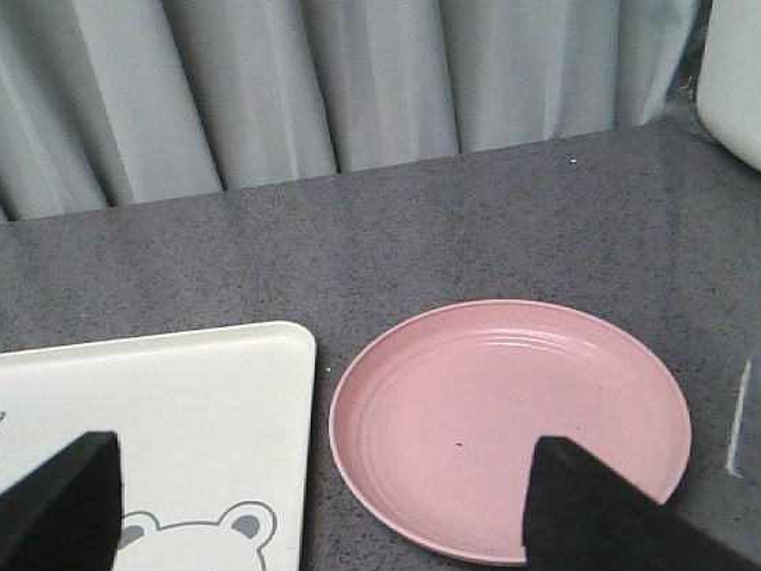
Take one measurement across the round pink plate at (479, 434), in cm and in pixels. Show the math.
Real size ≈ 19.5 cm
Endpoints: (354, 490), (655, 358)
Size in the image = sqrt((655 - 354)^2 + (490 - 358)^2) = 329 px
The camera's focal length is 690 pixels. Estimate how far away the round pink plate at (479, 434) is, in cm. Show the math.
Depth = focal length * real size / size in the image = 690 * 19.5 / 329 = 40.9 cm
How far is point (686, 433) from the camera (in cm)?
36.6
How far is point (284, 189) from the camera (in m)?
0.74
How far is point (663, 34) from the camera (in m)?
0.66
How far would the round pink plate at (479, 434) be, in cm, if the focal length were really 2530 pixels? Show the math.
Depth = focal length * real size / size in the image = 2530 * 19.5 / 329 = 150.0 cm
